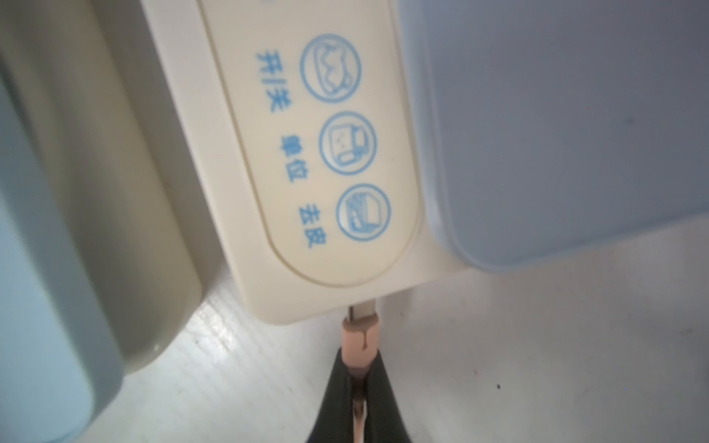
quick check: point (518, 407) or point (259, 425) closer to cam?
point (259, 425)
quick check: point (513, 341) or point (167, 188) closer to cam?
point (167, 188)
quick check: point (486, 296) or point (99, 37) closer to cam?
point (99, 37)
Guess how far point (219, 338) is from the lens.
approximately 8.6 cm
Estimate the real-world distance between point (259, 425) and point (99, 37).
approximately 12.3 cm
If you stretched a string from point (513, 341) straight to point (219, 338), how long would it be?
approximately 11.8 cm
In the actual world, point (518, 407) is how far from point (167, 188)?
approximately 16.6 cm
